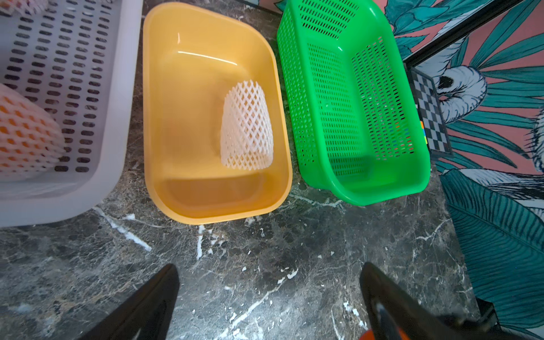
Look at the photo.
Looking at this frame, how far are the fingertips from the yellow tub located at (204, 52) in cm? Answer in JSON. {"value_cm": 30.0}
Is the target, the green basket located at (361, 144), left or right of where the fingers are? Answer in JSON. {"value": "right"}
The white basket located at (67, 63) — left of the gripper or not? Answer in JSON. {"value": true}
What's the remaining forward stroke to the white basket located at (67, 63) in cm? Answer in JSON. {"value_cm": 17.9}
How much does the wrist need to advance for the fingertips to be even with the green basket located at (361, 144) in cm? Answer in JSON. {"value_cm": 33.4}
